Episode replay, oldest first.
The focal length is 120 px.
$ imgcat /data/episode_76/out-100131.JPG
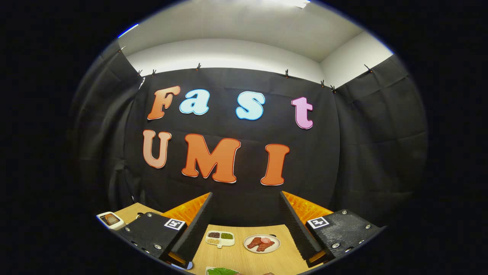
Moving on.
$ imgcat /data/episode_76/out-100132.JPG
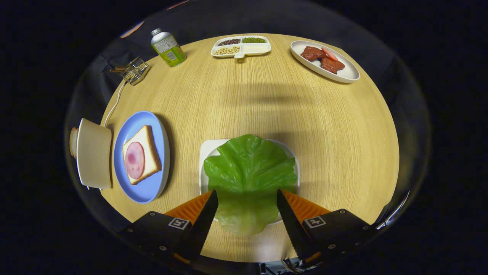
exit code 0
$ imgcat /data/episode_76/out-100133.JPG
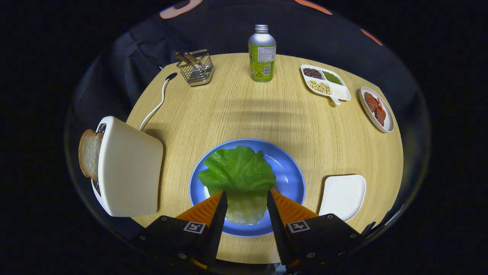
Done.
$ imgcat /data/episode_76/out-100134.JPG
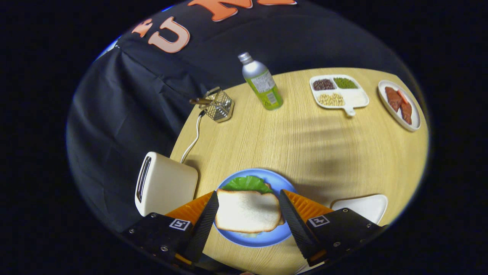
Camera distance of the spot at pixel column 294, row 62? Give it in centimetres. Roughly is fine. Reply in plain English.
41 centimeters, roughly.
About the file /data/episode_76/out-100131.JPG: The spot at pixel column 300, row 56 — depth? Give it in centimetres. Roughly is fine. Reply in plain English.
Looks like 193 centimeters.
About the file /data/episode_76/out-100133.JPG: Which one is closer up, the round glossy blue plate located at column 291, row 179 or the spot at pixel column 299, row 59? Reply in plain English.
The round glossy blue plate located at column 291, row 179, I think.
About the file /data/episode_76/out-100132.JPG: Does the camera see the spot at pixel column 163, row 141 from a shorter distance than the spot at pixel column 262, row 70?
yes
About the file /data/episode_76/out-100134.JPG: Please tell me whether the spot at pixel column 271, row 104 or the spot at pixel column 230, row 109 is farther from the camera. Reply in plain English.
That's the spot at pixel column 230, row 109.
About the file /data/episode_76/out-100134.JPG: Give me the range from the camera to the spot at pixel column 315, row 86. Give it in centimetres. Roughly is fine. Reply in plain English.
Approximately 31 centimeters.
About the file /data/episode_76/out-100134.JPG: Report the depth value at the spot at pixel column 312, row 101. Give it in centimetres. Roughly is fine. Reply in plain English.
About 30 centimeters.
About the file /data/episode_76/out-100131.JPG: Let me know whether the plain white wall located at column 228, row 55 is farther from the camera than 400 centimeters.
no
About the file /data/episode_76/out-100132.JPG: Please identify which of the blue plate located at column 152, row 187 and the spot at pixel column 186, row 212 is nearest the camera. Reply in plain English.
That would be the spot at pixel column 186, row 212.
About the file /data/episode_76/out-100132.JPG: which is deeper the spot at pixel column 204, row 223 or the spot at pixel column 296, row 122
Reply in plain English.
Looks like the spot at pixel column 296, row 122.
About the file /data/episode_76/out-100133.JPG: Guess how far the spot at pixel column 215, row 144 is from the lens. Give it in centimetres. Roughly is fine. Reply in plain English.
Close to 26 centimeters.
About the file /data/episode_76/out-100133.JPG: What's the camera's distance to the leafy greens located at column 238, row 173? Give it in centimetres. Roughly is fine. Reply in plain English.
Somewhere near 21 centimeters.
